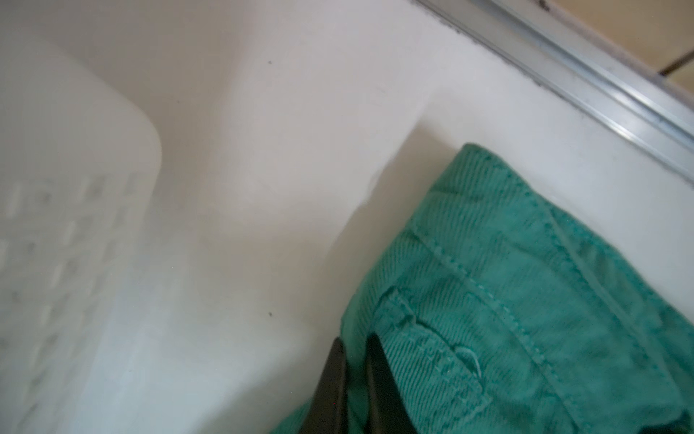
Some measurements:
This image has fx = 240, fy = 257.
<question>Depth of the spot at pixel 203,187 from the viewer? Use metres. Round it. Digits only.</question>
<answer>0.10</answer>
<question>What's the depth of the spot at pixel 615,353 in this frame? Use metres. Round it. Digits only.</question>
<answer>0.09</answer>
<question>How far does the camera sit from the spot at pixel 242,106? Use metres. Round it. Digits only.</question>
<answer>0.09</answer>
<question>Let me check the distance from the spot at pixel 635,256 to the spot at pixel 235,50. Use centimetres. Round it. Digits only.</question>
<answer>17</answer>
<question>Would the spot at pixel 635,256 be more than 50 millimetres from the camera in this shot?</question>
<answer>yes</answer>
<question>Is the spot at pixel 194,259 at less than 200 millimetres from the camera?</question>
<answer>yes</answer>
